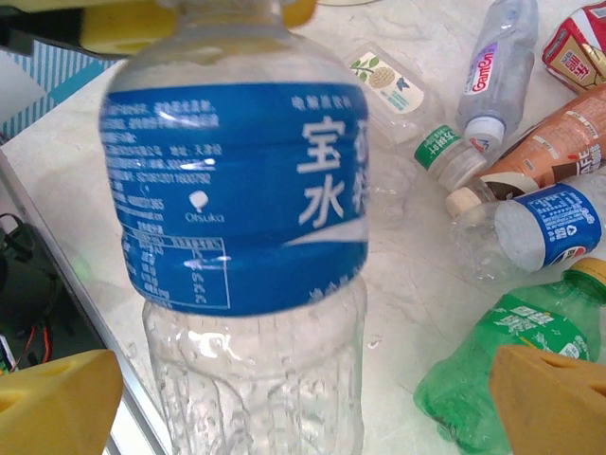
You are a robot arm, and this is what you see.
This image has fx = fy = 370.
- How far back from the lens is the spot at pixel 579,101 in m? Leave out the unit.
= 0.293
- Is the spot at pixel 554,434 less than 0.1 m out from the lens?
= yes
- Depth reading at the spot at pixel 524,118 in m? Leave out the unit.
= 0.361
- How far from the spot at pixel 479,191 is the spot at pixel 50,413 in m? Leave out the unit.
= 0.309
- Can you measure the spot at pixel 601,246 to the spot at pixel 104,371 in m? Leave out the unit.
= 0.345
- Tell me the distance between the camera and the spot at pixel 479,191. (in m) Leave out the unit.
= 0.301
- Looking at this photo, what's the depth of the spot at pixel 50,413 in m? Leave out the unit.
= 0.069
